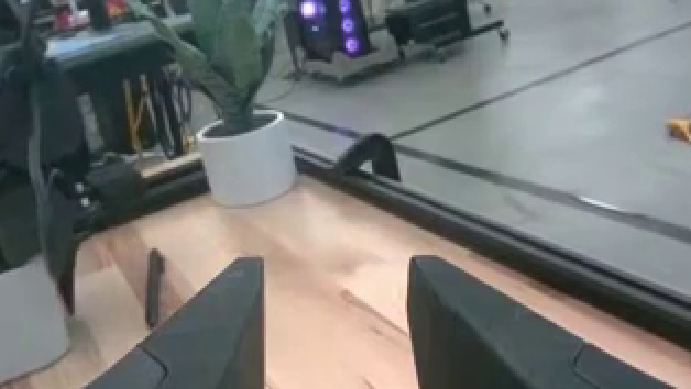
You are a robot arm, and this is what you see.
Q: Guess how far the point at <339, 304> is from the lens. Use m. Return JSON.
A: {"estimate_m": 0.512}
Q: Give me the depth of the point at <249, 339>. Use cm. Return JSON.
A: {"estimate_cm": 8.6}
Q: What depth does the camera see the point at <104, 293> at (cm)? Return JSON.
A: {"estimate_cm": 60.4}
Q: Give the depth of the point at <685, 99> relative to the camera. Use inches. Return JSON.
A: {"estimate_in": 130.7}
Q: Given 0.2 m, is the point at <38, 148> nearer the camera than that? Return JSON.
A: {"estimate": false}
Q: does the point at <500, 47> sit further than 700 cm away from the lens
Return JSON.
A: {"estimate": false}
